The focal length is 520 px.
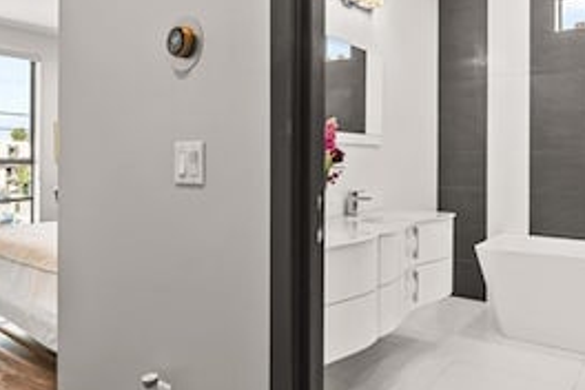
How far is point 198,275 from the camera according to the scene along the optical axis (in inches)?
55.1

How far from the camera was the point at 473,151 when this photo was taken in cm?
420

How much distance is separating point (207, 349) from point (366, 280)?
1.16 metres

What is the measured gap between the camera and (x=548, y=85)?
12.7ft

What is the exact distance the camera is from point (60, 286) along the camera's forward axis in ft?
6.04

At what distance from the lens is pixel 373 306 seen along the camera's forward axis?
248 cm

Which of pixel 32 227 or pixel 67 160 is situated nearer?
pixel 67 160

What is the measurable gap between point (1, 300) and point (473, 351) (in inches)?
114

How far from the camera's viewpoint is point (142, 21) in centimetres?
149

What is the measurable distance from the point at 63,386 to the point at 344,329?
1089 mm

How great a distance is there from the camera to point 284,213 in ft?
3.92

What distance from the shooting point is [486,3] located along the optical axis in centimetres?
409

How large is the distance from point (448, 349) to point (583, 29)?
249 centimetres

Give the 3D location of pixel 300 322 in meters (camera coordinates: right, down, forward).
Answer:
(0.02, 0.29, 1.22)

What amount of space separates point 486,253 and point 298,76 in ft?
8.62

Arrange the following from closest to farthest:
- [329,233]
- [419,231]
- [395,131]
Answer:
[329,233]
[419,231]
[395,131]

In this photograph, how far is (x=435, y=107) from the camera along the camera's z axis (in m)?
4.31

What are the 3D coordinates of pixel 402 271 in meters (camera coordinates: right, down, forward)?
(0.59, 0.39, 2.77)

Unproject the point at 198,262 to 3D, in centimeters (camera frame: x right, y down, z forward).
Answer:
(-24, 17, 140)

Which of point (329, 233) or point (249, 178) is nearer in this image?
point (249, 178)

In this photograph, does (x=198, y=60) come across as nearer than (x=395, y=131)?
Yes

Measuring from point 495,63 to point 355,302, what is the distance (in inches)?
106

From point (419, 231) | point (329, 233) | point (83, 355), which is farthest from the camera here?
point (419, 231)
